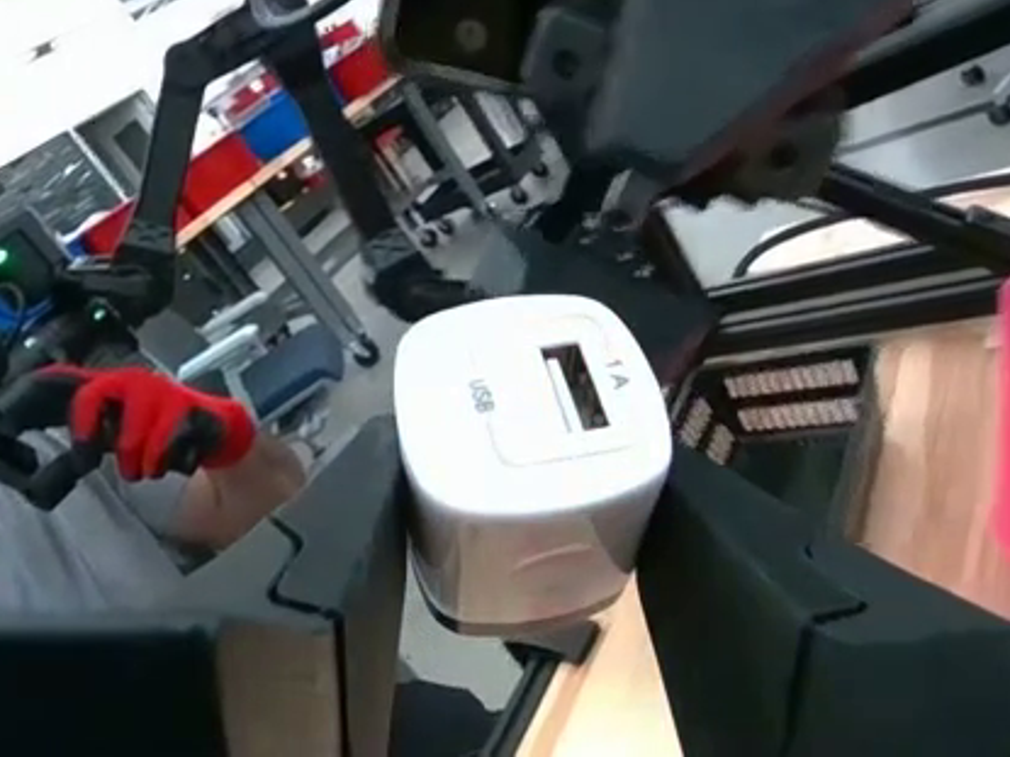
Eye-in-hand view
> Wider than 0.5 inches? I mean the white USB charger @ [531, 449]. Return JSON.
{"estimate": true}
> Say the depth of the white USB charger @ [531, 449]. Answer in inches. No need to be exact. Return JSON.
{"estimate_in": 3}
